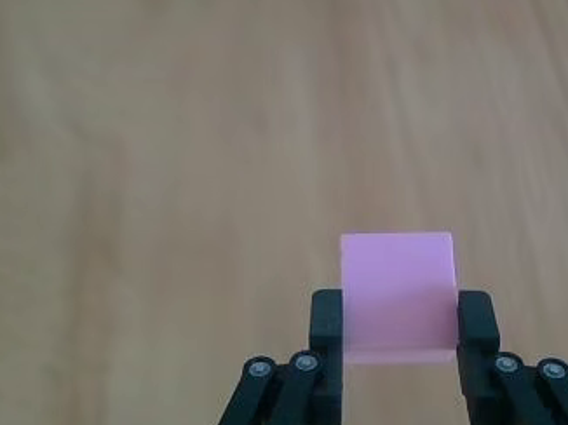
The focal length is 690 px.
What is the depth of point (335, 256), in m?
0.249
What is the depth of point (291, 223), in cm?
25.6
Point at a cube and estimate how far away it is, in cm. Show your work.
Pixel: (399, 295)
Edges: (397, 232), (401, 363)
Apparent size = sqrt((401 - 397)^2 + (363 - 232)^2) = 131 px
Real size ≈ 3.3 cm
Distance = focal length * real size / apparent size = 690 * 3.3 / 131 = 17.4 cm
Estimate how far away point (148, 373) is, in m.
0.228
